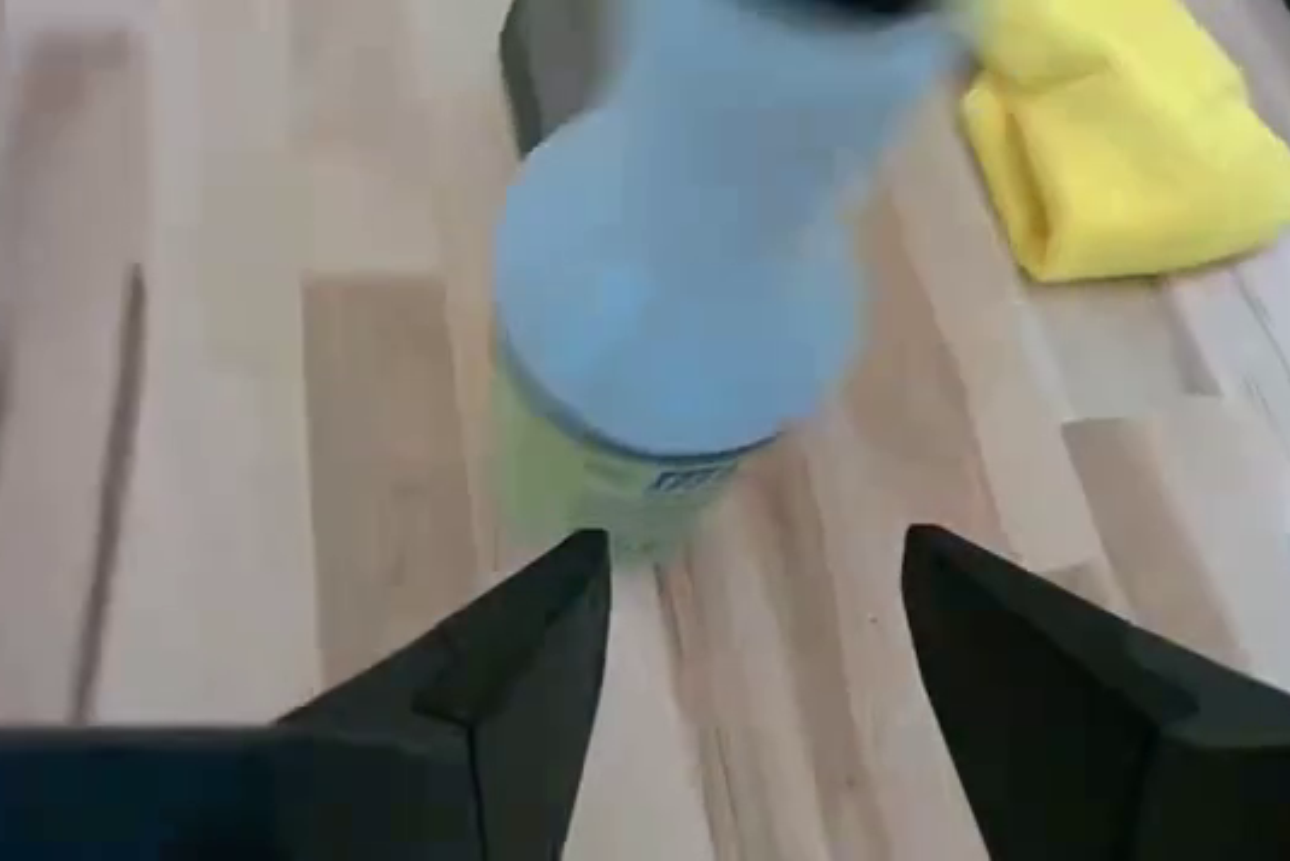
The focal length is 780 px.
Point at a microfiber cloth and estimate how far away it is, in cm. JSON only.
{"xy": [1146, 182], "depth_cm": 31.6}
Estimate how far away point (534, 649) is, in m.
0.067
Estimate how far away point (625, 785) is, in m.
0.221
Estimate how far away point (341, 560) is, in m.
0.229
